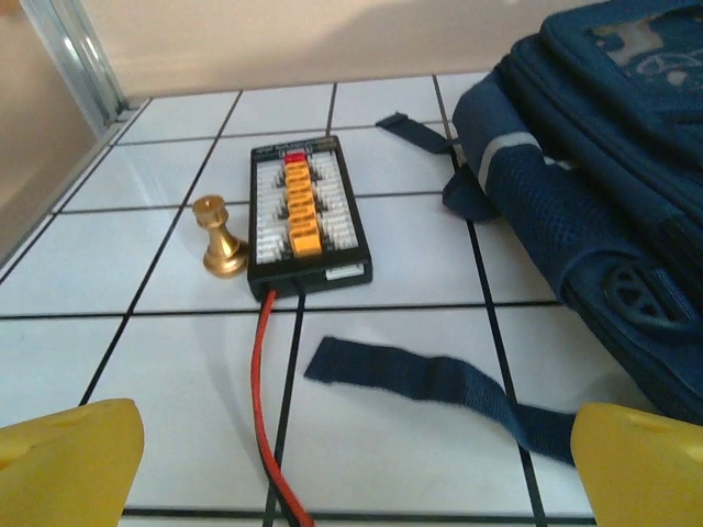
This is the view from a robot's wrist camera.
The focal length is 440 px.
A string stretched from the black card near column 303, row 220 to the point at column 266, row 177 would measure 2.7 inches.
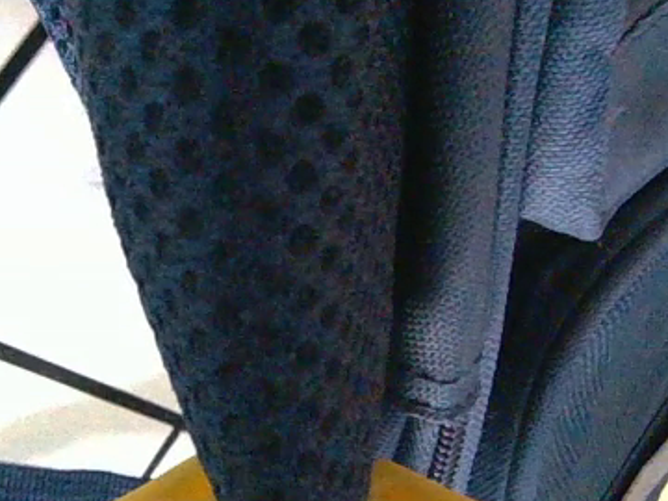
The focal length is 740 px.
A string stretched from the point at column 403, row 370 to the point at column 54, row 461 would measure 4.4 inches.
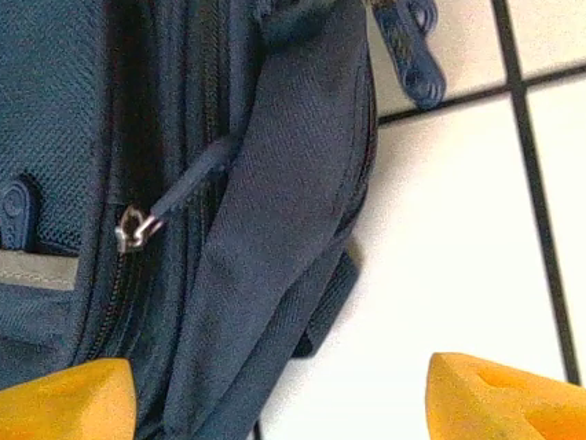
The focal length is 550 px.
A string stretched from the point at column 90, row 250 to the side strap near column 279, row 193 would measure 2.2 inches.
